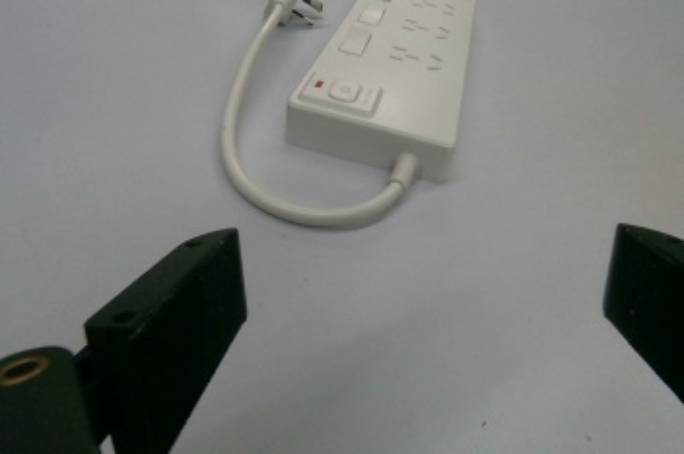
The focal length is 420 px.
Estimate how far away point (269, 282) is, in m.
0.166
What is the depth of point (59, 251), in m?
0.160
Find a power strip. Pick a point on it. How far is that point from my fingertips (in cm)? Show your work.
Where the fingertips would meet: at (417, 249), depth ≈ 11.4 cm
Power strip: at (374, 109), depth ≈ 21.2 cm
Ahead = object depth - fingertip depth = 21.2 - 11.4 = 9.8 cm
Right of the fingertips ≈ -1.3 cm
Down from the fingertips ≈ -6.4 cm
Total distance = sqrt(ahead^2 + right^2 + down^2) = sqrt(9.8^2 + (-1.3)^2 + (-6.4)^2) = 11.8 cm
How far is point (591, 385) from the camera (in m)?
0.160
